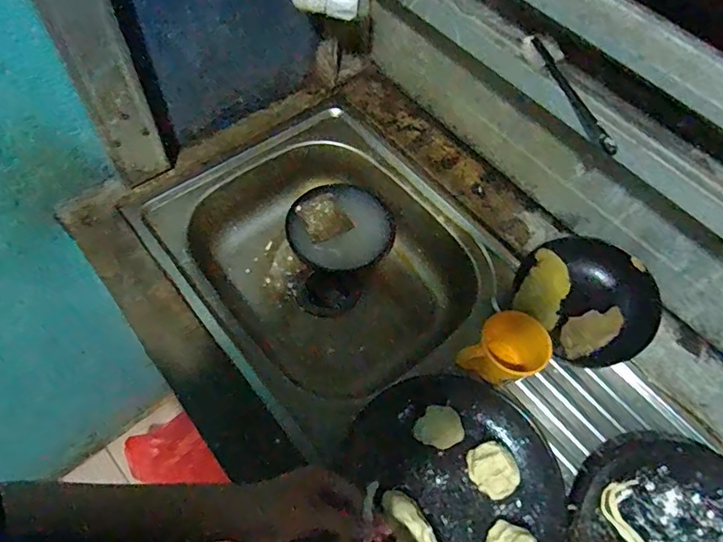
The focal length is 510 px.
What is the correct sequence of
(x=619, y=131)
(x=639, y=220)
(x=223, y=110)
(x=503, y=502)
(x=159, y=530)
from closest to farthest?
1. (x=159, y=530)
2. (x=619, y=131)
3. (x=503, y=502)
4. (x=639, y=220)
5. (x=223, y=110)

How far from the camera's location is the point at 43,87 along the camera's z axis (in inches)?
22.82

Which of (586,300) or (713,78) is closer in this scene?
(713,78)

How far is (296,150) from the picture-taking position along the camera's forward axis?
34.17 inches

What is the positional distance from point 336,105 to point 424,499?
652 mm

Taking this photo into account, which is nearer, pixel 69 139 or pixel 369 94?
pixel 69 139

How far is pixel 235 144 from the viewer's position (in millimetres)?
849

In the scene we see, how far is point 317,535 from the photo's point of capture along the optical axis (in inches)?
17.52

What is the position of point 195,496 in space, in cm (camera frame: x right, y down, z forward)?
(-14.6, 19.8, 43.6)

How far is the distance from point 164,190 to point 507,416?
0.59m

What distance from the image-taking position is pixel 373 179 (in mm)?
879

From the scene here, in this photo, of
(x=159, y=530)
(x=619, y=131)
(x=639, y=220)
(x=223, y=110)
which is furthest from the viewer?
(x=223, y=110)

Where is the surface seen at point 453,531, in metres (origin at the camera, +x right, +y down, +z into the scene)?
(0.103, 0.295, 0.576)

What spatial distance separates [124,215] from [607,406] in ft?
2.39

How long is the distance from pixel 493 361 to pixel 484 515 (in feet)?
0.58

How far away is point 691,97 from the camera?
44.5 centimetres

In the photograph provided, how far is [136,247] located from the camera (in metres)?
0.71

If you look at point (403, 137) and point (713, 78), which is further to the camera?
point (403, 137)

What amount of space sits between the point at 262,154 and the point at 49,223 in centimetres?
33.9

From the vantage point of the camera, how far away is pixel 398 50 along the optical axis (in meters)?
0.91

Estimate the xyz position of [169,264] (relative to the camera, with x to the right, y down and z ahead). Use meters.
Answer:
(-0.270, -0.009, 0.697)

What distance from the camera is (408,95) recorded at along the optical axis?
88.0 cm

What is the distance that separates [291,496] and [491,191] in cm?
56.7
